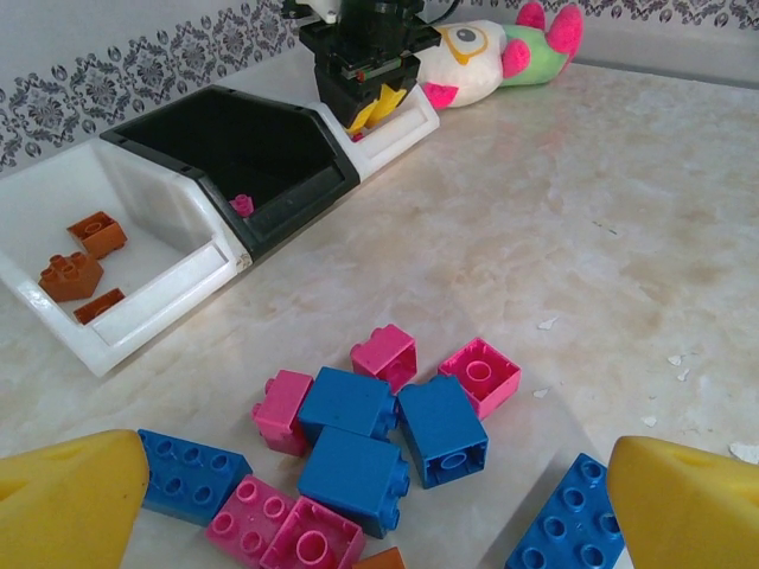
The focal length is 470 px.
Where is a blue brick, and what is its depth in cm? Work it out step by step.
Location: (354, 474)
Edge pixels: (343, 514), (373, 439)
Size in pixels = sqrt((373 - 343)^2 + (514 - 439)^2) = 81 px
Physical size ≈ 3.4 cm
Depth = focal length * physical size / size in pixels = 470 * 3.4 / 81 = 19.7 cm
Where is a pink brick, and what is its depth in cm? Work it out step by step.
Location: (489, 376)
Edge pixels: (460, 349), (505, 400)
Size in pixels = sqrt((505 - 460)^2 + (400 - 349)^2) = 68 px
Physical size ≈ 3.6 cm
Depth = focal length * physical size / size in pixels = 470 * 3.6 / 68 = 24.9 cm
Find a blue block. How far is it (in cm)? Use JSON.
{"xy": [575, 534], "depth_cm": 18.8}
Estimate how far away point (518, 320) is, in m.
0.299
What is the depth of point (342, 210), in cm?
40.9
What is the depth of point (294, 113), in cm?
38.0
